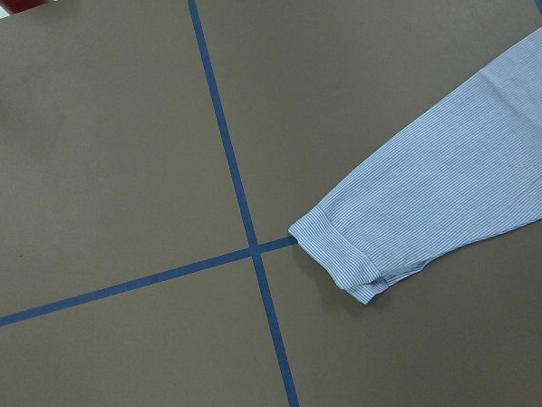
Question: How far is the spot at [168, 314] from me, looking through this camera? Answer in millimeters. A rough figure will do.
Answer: 456

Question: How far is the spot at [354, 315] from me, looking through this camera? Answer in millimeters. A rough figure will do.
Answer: 434

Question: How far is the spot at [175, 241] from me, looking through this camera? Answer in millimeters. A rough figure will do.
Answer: 473

